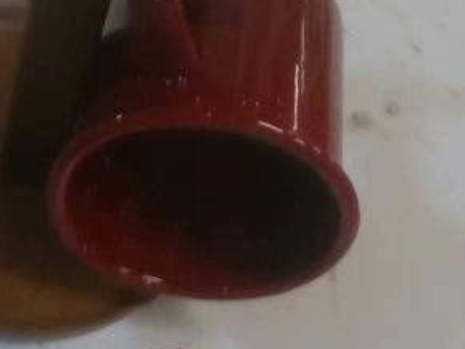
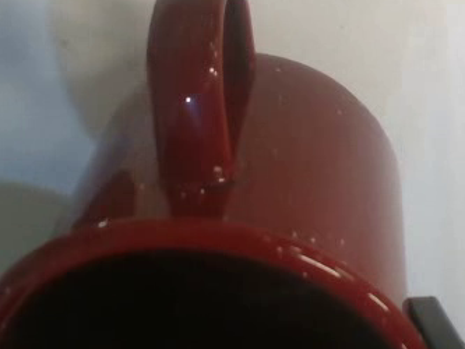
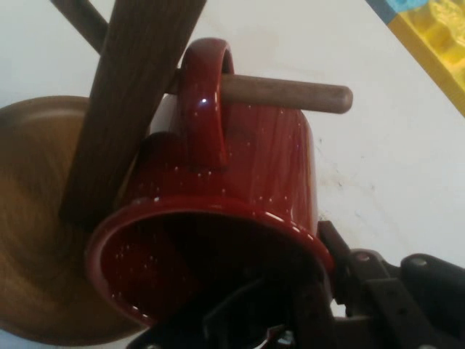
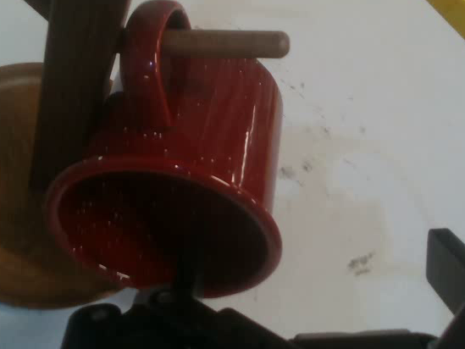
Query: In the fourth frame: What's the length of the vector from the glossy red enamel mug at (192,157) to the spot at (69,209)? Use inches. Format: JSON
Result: {"answer_in": 2.8}
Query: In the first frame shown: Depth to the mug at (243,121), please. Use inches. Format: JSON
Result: {"answer_in": 10.7}
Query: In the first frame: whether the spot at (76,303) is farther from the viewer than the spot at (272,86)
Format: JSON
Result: {"answer": true}
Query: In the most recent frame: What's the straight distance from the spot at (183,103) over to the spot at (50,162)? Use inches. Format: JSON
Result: {"answer_in": 3.5}
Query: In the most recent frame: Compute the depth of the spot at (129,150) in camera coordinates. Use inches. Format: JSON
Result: {"answer_in": 7.4}
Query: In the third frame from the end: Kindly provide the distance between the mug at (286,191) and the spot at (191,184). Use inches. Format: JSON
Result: {"answer_in": 0.7}
